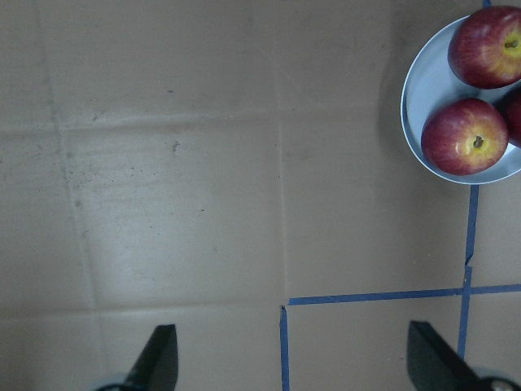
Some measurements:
> By how much, and which way, is the plate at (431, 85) off to the side of the gripper?
Right by 17.4 cm.
> End effector frame, image vertical: up or down toward the plate?
Up.
> Would the hand remain short of the plate following a 60 cm forward move along its axis? Answer yes or no.
No.
